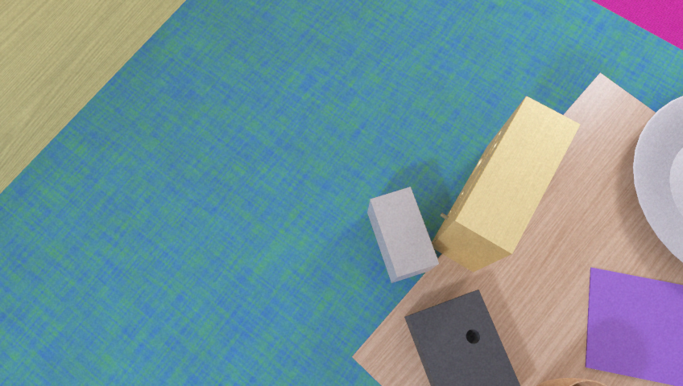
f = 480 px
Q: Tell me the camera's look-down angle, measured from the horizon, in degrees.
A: 74
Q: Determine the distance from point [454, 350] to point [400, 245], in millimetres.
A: 114
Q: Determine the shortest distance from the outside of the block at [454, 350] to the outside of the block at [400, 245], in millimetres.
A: 36
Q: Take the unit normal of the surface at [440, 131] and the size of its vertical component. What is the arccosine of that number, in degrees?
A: 0
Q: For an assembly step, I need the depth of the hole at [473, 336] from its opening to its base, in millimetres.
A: 21
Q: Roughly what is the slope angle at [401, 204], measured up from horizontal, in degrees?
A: 0
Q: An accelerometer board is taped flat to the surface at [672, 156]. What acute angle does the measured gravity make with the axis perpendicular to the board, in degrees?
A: 17
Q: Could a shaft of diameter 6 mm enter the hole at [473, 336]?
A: yes
